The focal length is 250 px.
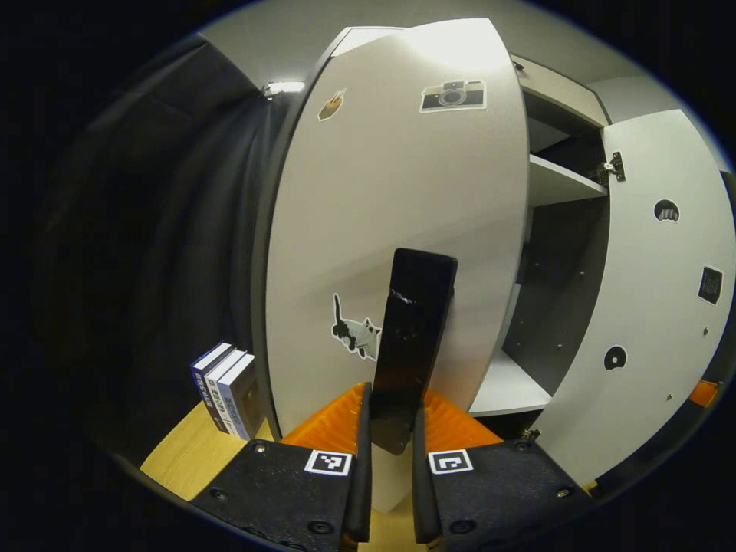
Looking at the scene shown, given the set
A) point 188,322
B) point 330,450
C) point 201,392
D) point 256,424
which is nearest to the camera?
point 330,450

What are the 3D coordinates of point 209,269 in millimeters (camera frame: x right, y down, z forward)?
(-198, -10, 260)

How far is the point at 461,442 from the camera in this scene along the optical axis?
5.9 centimetres

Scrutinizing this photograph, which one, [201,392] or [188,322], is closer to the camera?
[201,392]

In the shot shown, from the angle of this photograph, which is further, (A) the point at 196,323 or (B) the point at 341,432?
(A) the point at 196,323

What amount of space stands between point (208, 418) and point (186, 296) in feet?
0.525

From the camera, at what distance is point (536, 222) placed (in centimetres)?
17.2

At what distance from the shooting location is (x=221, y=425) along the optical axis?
0.152 metres

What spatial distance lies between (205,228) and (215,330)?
14.7 cm

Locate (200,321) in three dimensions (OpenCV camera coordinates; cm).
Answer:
(-21.3, 6.3, 25.2)

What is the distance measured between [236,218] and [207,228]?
42 millimetres

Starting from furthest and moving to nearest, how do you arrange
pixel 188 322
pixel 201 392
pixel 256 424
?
pixel 188 322
pixel 256 424
pixel 201 392

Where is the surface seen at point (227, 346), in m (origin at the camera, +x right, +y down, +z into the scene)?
(-0.121, 0.067, 0.175)

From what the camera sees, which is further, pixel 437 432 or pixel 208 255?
pixel 208 255

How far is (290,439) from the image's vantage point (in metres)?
0.064

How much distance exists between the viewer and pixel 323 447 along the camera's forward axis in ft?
0.200

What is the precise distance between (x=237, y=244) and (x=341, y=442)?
0.289m

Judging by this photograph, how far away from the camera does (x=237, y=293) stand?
0.286 metres

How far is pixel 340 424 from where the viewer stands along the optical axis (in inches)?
3.00

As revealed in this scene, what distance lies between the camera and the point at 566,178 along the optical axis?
83 mm

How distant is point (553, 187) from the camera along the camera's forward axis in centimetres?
10.4

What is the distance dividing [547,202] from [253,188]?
0.329 metres
